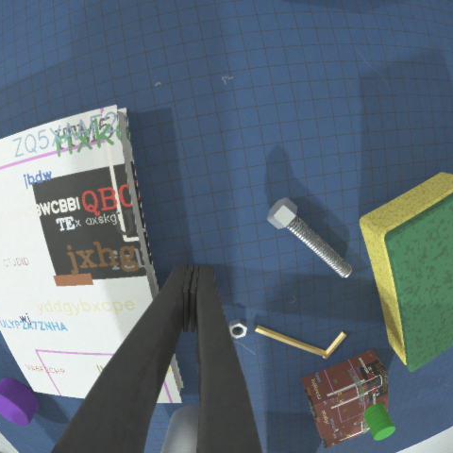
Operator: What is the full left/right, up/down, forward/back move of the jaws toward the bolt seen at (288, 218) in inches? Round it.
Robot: 2 to the right / 2 up / 0 back
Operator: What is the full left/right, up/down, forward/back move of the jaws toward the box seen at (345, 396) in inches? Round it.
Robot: 4 to the right / 3 down / 1 back
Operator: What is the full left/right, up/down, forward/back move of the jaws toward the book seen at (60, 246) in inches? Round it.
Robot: 3 to the left / 1 up / 0 back
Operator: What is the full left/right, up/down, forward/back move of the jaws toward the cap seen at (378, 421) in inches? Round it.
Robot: 5 to the right / 3 down / 1 back
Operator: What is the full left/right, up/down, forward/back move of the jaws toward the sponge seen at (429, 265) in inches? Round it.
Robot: 5 to the right / 1 up / 1 back
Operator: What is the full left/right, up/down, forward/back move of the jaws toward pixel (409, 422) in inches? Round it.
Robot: 8 to the right / 7 down / 0 forward
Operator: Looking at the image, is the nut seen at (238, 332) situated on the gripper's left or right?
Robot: right
